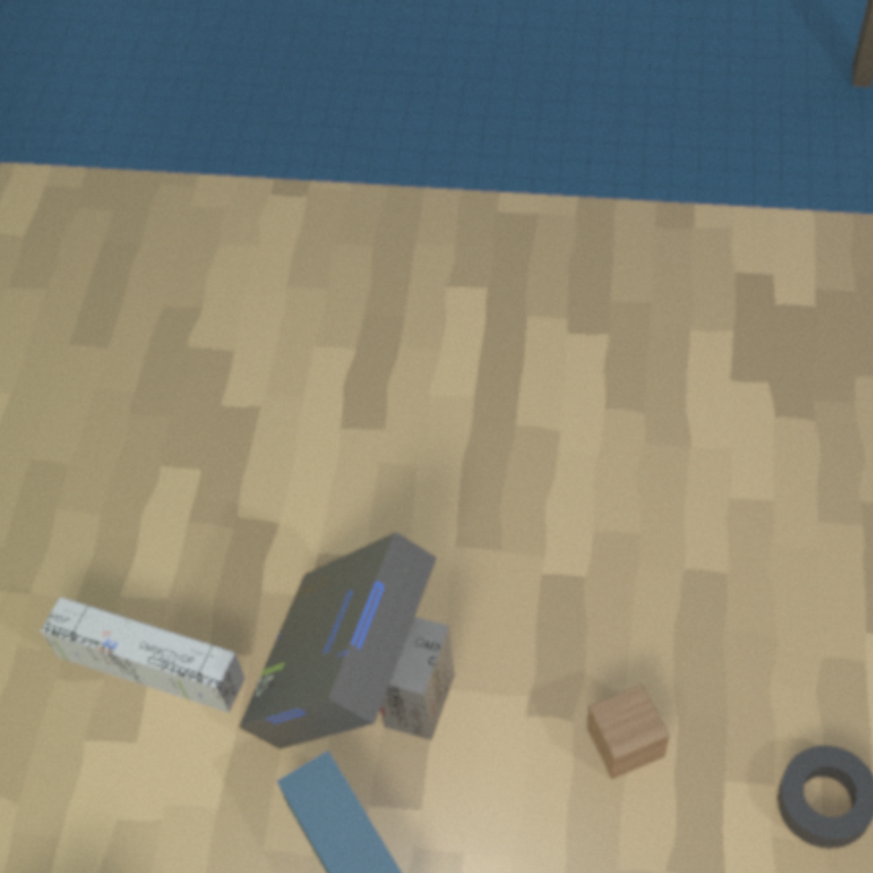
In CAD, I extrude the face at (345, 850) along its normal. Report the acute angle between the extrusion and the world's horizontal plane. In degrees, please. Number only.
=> 90
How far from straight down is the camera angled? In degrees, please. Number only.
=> 34
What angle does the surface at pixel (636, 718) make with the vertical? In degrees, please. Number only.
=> 90
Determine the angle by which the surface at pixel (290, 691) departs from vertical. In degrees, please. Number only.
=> 38
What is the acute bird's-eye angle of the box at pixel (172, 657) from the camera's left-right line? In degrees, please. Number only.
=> 21
